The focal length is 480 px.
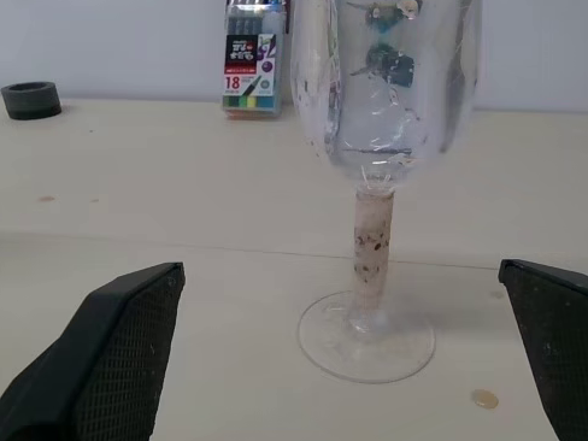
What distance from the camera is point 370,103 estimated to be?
0.578 ft

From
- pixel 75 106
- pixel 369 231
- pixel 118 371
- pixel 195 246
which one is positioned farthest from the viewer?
pixel 75 106

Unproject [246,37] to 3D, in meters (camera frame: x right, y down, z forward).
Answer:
(-0.059, -0.224, 0.589)

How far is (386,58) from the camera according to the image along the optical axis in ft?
0.554

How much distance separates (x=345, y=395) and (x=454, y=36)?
5.99 inches

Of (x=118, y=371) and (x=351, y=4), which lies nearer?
(x=118, y=371)

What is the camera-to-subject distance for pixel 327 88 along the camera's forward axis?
17.5cm

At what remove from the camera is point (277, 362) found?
22.6cm

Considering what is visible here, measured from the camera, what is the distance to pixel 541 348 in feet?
0.284

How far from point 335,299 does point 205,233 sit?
0.119m

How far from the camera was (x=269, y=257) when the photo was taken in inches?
12.23

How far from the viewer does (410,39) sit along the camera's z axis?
0.546ft

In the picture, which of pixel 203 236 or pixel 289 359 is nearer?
pixel 289 359

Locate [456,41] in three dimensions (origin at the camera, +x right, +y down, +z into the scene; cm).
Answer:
(5.9, -6.5, 17.3)

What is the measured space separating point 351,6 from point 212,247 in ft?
0.657

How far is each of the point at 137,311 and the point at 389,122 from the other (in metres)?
0.131

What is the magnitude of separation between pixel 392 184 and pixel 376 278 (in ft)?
0.204

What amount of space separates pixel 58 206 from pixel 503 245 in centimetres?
33.8

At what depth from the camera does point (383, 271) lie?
240 mm

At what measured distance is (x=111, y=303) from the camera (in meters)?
0.074

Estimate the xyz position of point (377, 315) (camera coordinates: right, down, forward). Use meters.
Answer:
(0.045, 0.051, 0.255)

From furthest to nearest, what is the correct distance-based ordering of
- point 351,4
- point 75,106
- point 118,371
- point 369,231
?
point 75,106 → point 369,231 → point 351,4 → point 118,371

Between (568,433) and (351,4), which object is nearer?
(568,433)
